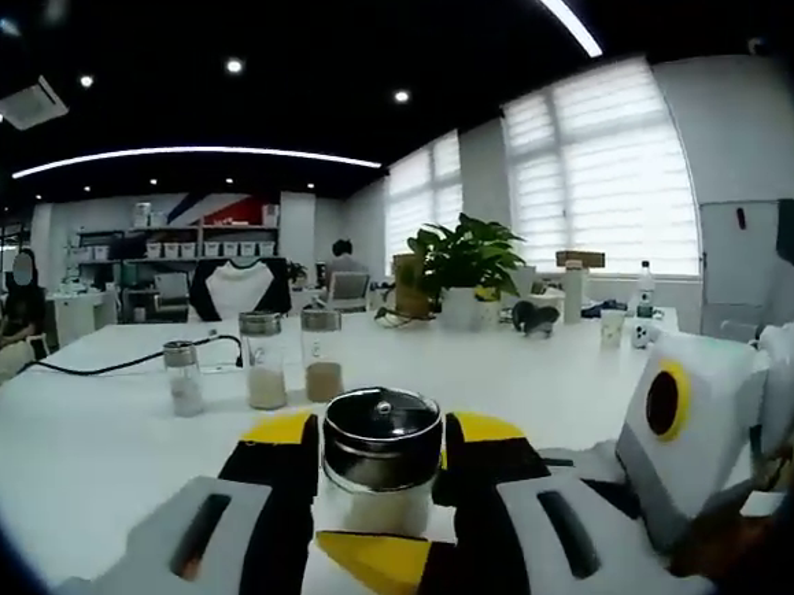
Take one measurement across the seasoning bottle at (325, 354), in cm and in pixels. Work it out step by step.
Physical size ≈ 4.9 cm
Endpoints: (303, 356), (340, 354)
Size in the image = √((340 − 303)² + (356 − 354)²) = 37 px
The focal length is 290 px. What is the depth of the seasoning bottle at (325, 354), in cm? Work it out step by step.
Distance from the camera = focal length × physical size / size in the image = 290 × 4.9 / 37 = 38.4 cm
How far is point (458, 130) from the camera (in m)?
2.94
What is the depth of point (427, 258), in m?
1.00
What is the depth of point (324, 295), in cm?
296.1
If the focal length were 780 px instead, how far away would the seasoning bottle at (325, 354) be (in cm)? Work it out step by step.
Distance from the camera = focal length × physical size / size in the image = 780 × 4.9 / 37 = 103.3 cm
